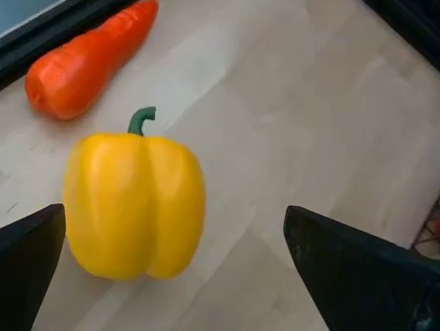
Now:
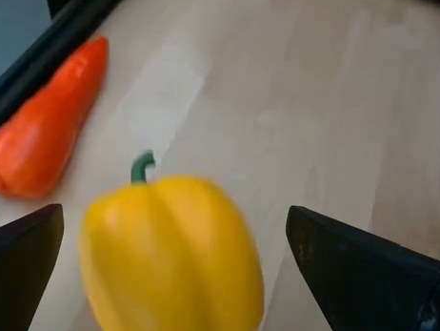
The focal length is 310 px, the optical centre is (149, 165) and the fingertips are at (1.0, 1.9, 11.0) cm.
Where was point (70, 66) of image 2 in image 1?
[122, 18]
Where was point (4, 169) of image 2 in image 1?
[48, 85]
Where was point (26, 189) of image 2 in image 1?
[59, 108]
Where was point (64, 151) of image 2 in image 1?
[99, 86]
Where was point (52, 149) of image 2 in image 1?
[90, 82]
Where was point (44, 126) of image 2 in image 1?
[89, 60]
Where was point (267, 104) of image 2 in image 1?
[272, 107]
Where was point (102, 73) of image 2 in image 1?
[146, 32]
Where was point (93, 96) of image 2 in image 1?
[133, 50]
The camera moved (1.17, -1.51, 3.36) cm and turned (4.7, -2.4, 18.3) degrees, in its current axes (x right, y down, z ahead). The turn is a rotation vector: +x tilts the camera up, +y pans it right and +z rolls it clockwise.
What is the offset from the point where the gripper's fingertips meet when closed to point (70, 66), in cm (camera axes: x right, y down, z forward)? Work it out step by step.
In image 1: (122, 18)
Lens distortion: small
Without the rotation = (122, 18) rotated by (-4.7, 2.4, -18.3) degrees = (96, 61)
Disparity in x = 96 − 70 = 26 px
Pixels from centre = 96 − 149 = -53 px
Depth = (focal length × move right − pixels from centre × move ahead) / disparity = (310 × 1.17 − (-53) × 3.36) / 26 = (362.7 − (-178.08)) / 26 = 540.78 / 26 = 20.8 cm
Right of the camera = (x − centre x) × depth / focal length = (70 − 149) × 20.8 / 310 = -5.3 cm
Down from the camera = (y − centre y) × depth / focal length = (66 − 165) × 20.8 / 310 = -6.6 cm
From the fingertips = (right, down, depth) − fingertips = (-5.3, -6.6, 20.8) − (1.0, 1.9, 11.0) = (-6.3, -8.5, 9.8) cm
If I closed now, would that point be between the fingertips? no
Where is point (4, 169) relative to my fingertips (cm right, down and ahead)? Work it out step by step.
In image 1: (48, 85)
Lens distortion: small
Without the rotation = (48, 85) rotated by (-4.7, 2.4, -18.3) degrees = (48, 145)
Disparity in x = 48 − 4 = 44 px
Pixels from centre = 48 − 149 = -101 px
Depth = (focal length × move right − pixels from centre × move ahead) / disparity = (310 × 1.17 − (-101) × 3.36) / 44 = (362.7 − (-339.36)) / 44 = 702.06 / 44 = 16.0 cm
Right of the camera = (x − centre x) × depth / focal length = (4 − 149) × 16.0 / 310 = -7.5 cm
Down from the camera = (y − centre y) × depth / focal length = (169 − 165) × 16.0 / 310 = 0.2 cm
From the fingertips = (right, down, depth) − fingertips = (-7.5, 0.2, 16.0) − (1.0, 1.9, 11.0) = (-8.5, -1.7, 5.0) cm
If I closed now, would that point be between the fingertips? no
